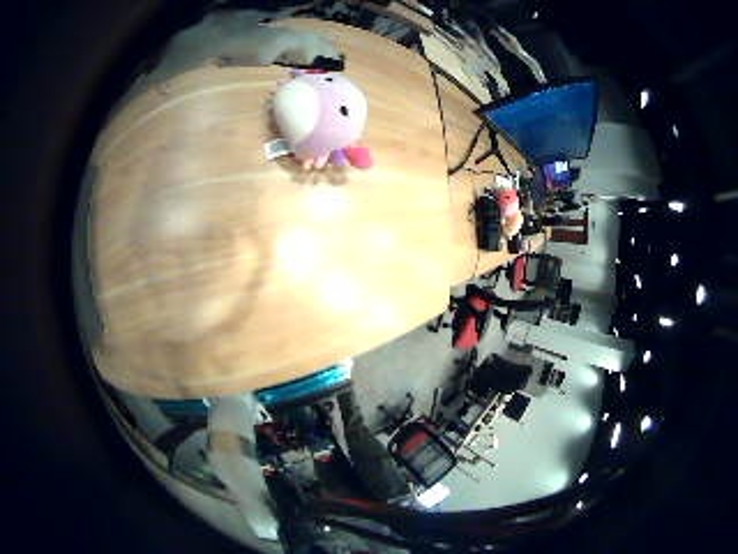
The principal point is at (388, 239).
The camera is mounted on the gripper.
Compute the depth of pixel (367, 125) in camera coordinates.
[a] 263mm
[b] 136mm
a
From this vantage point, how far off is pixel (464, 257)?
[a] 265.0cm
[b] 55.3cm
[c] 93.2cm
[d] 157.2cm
b
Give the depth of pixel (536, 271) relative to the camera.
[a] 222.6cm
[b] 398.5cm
b
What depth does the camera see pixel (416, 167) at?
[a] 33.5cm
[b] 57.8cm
a
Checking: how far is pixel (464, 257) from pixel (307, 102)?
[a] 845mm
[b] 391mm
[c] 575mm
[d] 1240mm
c
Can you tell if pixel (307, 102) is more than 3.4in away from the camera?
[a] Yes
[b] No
a
